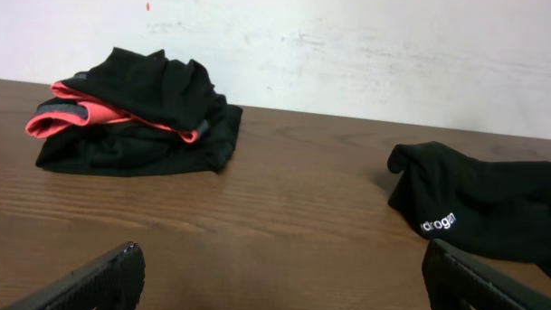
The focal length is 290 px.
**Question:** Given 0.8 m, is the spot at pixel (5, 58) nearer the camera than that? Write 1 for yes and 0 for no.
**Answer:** 1

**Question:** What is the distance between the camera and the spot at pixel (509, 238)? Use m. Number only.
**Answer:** 0.333

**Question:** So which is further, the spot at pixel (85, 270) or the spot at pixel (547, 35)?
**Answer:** spot at pixel (547, 35)

